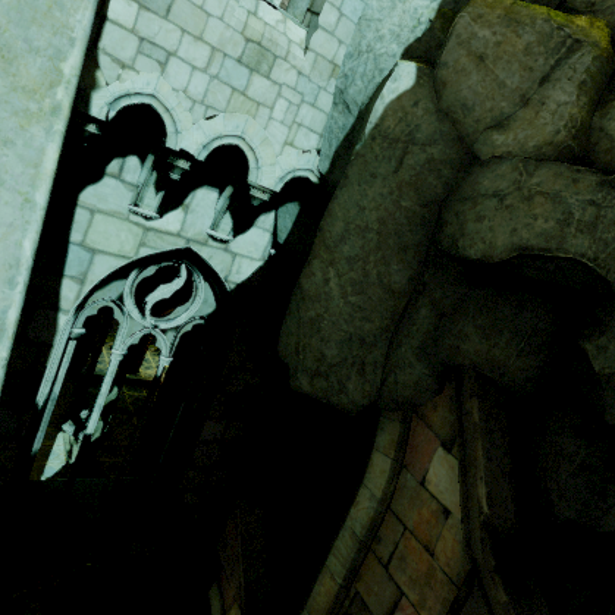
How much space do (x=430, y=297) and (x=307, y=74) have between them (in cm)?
360

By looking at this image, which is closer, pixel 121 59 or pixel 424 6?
pixel 121 59

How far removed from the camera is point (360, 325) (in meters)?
6.89

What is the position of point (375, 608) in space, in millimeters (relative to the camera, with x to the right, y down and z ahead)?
(960, 4134, 6681)

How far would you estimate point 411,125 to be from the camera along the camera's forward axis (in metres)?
5.86

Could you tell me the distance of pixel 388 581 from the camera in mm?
6582

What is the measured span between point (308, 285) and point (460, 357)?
7.95 ft

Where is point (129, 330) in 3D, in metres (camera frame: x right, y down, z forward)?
(-2.98, 0.37, 8.20)

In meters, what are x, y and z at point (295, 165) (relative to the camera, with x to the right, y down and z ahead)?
(-0.16, -2.16, 6.99)

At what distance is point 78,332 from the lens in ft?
25.4

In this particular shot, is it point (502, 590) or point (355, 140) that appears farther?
point (355, 140)

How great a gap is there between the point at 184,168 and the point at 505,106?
13.7 ft

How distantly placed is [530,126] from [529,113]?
0.62 ft

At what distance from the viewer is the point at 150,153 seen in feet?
21.9

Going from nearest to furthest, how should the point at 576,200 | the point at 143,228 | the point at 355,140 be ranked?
1. the point at 576,200
2. the point at 355,140
3. the point at 143,228

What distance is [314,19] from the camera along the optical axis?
6391 mm

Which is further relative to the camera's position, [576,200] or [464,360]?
[464,360]

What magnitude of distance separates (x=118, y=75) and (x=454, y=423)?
5.98 metres

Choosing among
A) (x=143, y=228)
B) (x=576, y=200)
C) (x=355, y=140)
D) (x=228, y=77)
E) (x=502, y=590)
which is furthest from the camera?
(x=143, y=228)

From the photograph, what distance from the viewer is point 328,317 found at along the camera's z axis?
22.9 ft

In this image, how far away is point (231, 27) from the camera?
5.83 m

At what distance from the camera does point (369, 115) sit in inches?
240

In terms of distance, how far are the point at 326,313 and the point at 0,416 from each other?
16.7 ft
